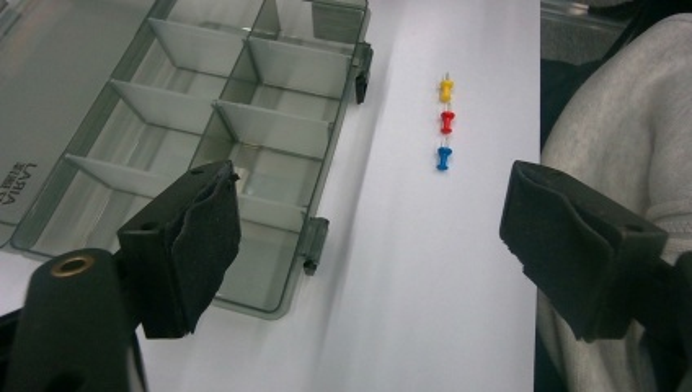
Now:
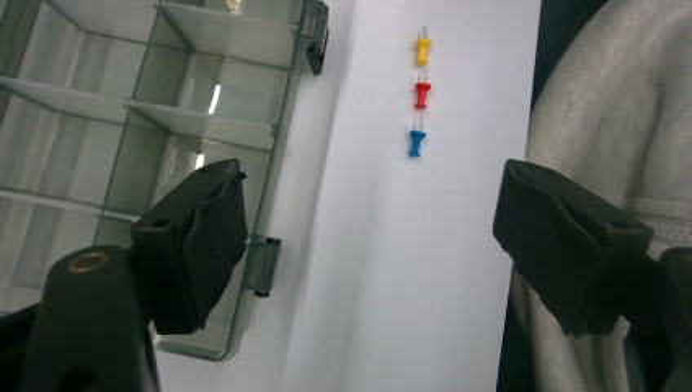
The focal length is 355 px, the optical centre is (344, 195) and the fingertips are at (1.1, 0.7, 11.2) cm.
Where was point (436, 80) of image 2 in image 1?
[458, 112]
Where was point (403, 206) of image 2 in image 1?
[434, 211]
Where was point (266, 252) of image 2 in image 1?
[317, 226]
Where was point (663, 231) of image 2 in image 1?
[673, 227]
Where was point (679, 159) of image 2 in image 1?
[677, 169]
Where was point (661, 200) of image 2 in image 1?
[666, 201]
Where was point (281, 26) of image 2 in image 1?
[338, 56]
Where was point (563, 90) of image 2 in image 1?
[568, 130]
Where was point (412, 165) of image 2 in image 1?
[440, 177]
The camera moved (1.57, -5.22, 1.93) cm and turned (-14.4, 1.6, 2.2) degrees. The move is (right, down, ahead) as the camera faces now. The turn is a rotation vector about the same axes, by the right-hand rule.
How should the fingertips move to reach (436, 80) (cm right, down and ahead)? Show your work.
In image 1: (458, 112)
Lens distortion: small
With the camera's turn undone = (458, 112) rotated by (14.4, -1.6, -2.2) degrees = (452, 6)
Parallax in y = 6 − 80 = -74 px
Pixels from centre = 6 − 195 = -189 px
Depth = (focal length × move down − pixels from centre × move ahead) / parallax = (355 × (-5.22) − (-189) × 1.93) / (-74) = (-1853.1 − (-364.77)) / (-74) = -1488.33 / (-74) = 20.1 cm
Right of the camera = (x − centre x) × depth / focal length = (436 − 344) × 20.1 / 355 = 5.2 cm
Down from the camera = (y − centre y) × depth / focal length = (80 − 195) × 20.1 / 355 = -6.5 cm
From the fingertips = (right, down, depth) − fingertips = (5.2, -6.5, 20.1) − (1.1, 0.7, 11.2) = (4.1, -7.2, 8.9) cm
Between the fingers? no
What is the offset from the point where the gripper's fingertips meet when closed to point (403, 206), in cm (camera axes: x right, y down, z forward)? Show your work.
In image 1: (434, 211)
Lens distortion: small
With the camera's turn undone = (434, 211) rotated by (14.4, -1.6, -2.2) degrees = (424, 118)
Parallax in y = 118 − 206 = -88 px
Pixels from centre = 118 − 195 = -77 px
Depth = (focal length × move down − pixels from centre × move ahead) / parallax = (355 × (-5.22) − (-77) × 1.93) / (-88) = (-1853.1 − (-148.61)) / (-88) = -1704.49 / (-88) = 19.4 cm
Right of the camera = (x − centre x) × depth / focal length = (403 − 344) × 19.4 / 355 = 3.2 cm
Down from the camera = (y − centre y) × depth / focal length = (206 − 195) × 19.4 / 355 = 0.6 cm
From the fingertips = (right, down, depth) − fingertips = (3.2, 0.6, 19.4) − (1.1, 0.7, 11.2) = (2.1, -0.1, 8.2) cm
Between the fingers? no
